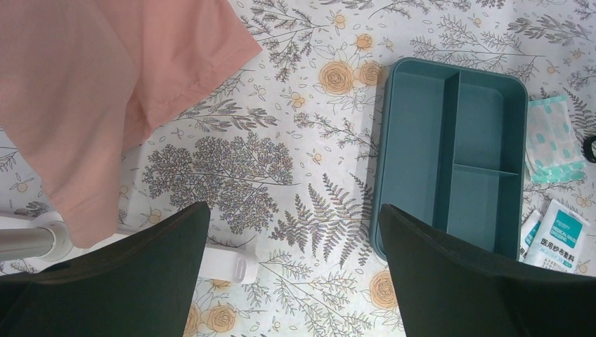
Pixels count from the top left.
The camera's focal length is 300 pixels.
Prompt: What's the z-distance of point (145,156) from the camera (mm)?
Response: About 313 millimetres.

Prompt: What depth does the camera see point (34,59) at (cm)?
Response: About 13.8 centimetres.

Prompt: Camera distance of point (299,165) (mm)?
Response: About 326 millimetres.

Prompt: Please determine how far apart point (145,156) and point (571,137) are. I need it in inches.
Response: About 19.1 inches.

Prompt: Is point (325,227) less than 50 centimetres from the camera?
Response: Yep.

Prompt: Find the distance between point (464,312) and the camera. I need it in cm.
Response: About 7.4 centimetres.

